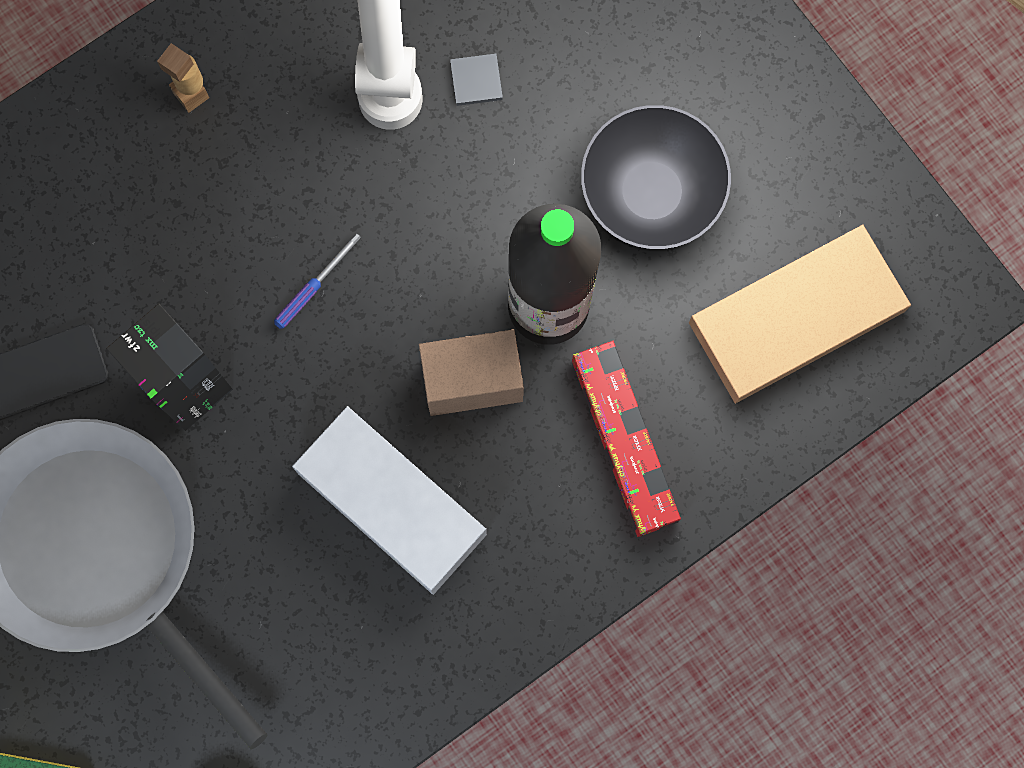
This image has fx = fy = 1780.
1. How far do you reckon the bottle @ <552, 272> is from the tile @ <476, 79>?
0.38m
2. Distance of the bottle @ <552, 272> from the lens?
1.66m
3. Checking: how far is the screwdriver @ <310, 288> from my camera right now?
1.90m
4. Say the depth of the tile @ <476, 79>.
1.95m
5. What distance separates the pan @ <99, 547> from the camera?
1.86m
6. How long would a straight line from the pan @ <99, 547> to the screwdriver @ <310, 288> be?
0.35m
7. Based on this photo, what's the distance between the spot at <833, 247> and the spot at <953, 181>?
0.86m
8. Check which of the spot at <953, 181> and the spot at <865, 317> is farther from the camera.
the spot at <953, 181>
